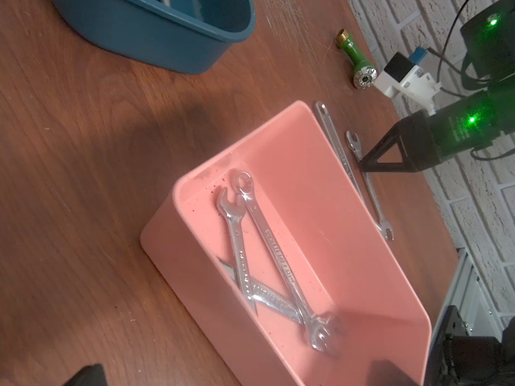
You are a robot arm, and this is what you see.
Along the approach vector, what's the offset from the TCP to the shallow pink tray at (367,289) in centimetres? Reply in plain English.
In the gripper's forward direction, the gap from the tips to the shallow pink tray measures 15.5 centimeters.
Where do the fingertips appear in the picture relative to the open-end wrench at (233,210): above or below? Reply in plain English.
In the picture, the fingertips are below the open-end wrench at (233,210).
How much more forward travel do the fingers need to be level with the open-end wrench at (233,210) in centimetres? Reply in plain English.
Measured along the approach axis, the fingertips are short of the open-end wrench at (233,210) by 16.2 centimeters.
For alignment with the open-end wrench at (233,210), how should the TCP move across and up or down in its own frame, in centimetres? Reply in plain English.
The sideways and vertical offset from the gripper's axis to the open-end wrench at (233,210) is 0.7 centimeters to the left and 2.9 centimeters down.
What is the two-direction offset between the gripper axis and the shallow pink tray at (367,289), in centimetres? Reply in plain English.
To center the shallow pink tray at (367,289) on the tool axis, the gripper moves 12.6 centimeters to the right and 10.9 centimeters down.
